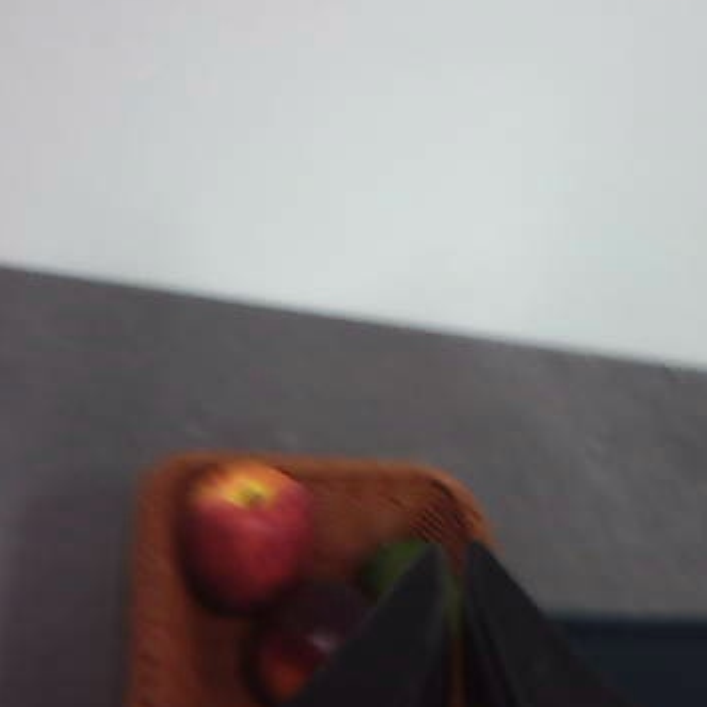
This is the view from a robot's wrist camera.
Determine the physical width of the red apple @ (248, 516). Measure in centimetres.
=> 6.7 cm
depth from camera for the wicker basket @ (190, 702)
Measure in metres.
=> 0.431 m
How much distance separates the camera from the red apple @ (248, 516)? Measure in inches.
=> 18.3 in
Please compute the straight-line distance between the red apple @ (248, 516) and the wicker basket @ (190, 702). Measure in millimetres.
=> 90 mm
